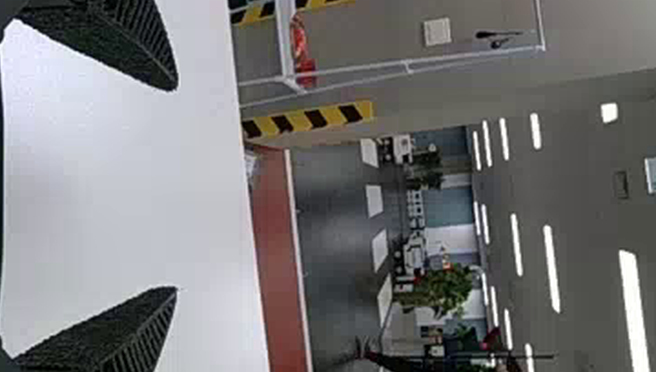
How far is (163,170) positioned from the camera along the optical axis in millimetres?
368

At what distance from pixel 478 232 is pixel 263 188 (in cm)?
683.3

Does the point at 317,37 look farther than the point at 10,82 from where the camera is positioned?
Yes

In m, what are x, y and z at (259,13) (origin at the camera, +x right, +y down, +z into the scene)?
(-0.373, -0.943, 2.162)

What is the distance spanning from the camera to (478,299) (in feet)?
26.492

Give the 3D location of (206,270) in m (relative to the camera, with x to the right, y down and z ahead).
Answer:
(-0.129, 0.090, 0.421)

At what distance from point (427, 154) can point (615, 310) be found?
5.100m

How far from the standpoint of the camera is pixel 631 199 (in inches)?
129.67

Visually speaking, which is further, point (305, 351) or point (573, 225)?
point (573, 225)

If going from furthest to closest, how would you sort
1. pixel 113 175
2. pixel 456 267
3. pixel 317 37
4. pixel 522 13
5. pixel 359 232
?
pixel 456 267
pixel 359 232
pixel 317 37
pixel 522 13
pixel 113 175

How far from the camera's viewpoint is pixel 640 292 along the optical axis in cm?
328.9

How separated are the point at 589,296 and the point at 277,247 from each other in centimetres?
386.5

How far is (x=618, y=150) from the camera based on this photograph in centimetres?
340.7

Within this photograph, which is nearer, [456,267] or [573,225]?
[573,225]

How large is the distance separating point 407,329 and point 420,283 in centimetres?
98.2

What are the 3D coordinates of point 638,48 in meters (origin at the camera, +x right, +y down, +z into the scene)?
(1.366, -0.606, 1.700)

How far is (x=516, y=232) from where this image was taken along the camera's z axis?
7275 millimetres

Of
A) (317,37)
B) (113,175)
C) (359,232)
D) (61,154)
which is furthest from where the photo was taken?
(359,232)

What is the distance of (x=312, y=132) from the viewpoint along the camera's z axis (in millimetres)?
2223

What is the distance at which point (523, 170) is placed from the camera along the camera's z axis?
268.90 inches

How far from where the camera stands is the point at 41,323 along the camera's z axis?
24.3cm

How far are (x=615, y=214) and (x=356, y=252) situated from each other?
9.572 ft

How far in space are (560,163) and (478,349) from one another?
124.10 inches
